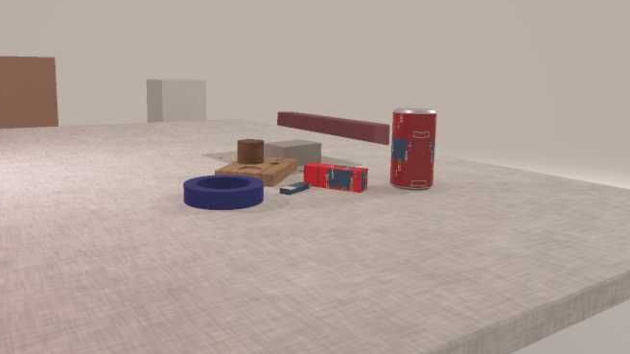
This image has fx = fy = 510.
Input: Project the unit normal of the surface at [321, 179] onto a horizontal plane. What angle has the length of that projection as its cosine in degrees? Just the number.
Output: 0
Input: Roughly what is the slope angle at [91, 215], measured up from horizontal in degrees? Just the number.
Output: 0
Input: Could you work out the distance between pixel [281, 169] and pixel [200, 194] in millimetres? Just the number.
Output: 200
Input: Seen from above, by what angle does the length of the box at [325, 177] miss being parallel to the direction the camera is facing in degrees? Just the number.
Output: 64
